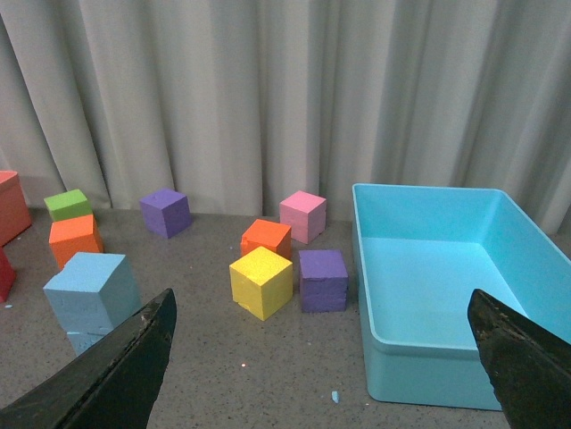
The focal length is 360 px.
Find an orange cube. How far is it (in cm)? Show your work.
Pixel: (272, 236)
Opposite edges: (242, 237), (290, 240)
Span in the image = sqrt((290 - 242)^2 + (240 - 237)^2) = 48 px
Actual span ≈ 7.2 cm
Distance from the camera = focal length * actual span / span in the image = 360 * 7.2 / 48 = 54.0 cm
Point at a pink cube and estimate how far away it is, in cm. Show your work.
Pixel: (302, 210)
Opposite edges: (301, 241), (303, 191)
Span in the image = sqrt((303 - 301)^2 + (241 - 191)^2) = 50 px
Actual span ≈ 9.1 cm
Distance from the camera = focal length * actual span / span in the image = 360 * 9.1 / 50 = 65.5 cm
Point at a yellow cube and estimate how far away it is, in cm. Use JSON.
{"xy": [262, 274], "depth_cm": 44.8}
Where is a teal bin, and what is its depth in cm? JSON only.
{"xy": [429, 245], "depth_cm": 61.4}
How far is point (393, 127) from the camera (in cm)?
64.0
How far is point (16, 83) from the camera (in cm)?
61.0
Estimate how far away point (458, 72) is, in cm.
55.9
